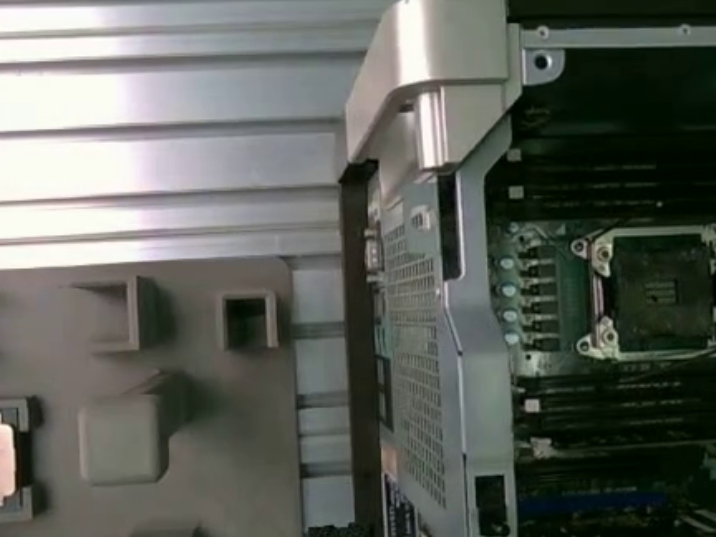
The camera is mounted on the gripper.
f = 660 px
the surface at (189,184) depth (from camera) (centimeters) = 37
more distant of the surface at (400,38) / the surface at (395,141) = surface at (395,141)
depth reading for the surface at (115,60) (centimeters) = 37
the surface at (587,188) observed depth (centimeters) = 39
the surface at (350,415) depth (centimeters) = 36
